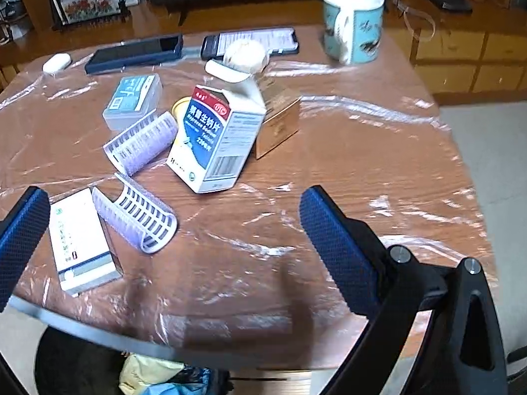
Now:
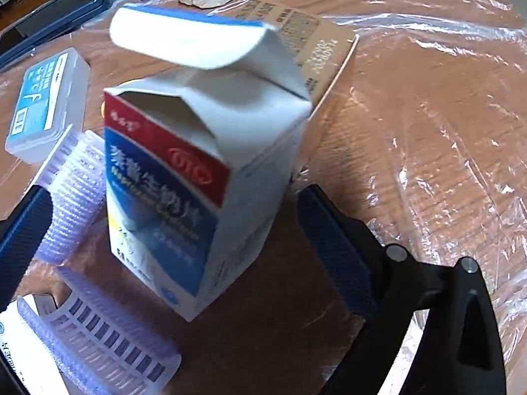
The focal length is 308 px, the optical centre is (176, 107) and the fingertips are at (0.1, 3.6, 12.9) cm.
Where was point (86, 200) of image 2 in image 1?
[153, 146]
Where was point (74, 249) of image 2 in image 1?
[134, 173]
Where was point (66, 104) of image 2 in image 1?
[149, 101]
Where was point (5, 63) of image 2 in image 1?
[100, 70]
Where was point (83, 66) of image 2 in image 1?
[160, 86]
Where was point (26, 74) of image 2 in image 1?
[122, 80]
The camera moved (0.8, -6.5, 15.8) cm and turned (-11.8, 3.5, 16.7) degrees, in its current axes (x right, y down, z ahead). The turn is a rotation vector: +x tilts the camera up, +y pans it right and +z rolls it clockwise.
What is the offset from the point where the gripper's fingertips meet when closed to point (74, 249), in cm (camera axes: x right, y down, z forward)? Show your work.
In image 1: (134, 173)
Lens distortion: too large to triangulate
Depth by eye: about 15.0 cm
Right of the camera: about -5.6 cm
Down from the camera: about 7.8 cm
From the fingertips = (right, down, depth) - fingertips = (-5.6, 7.8, 15.0) - (0.1, 3.6, 12.9) = (-5.7, 4.2, 2.1) cm
Would closing now pinch that exact spot? no
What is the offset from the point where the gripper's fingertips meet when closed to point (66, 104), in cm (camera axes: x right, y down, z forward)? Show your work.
In image 1: (149, 101)
Lens distortion: small
Corrected for the turn = (149, 101) rotated by (11.8, -3.5, -16.7) degrees = (119, 48)
Disparity in y = 48 - 104 = -56 px
Pixels from centre = 48 - 107 = -59 px
Depth = (focal length * move down - pixels from centre * move ahead) / disparity = (308 * (-6.5) - (-59) * 15.8) / (-56) = (-2002 - (-932.2)) / (-56) = -1069.8 / (-56) = 19.1 cm
Right of the camera: about -7.2 cm
Down from the camera: about -0.2 cm
From the fingertips = (right, down, depth) - fingertips = (-7.2, -0.2, 19.1) - (0.1, 3.6, 12.9) = (-7.3, -3.8, 6.2) cm
Would closing now pinch that exact spot? no
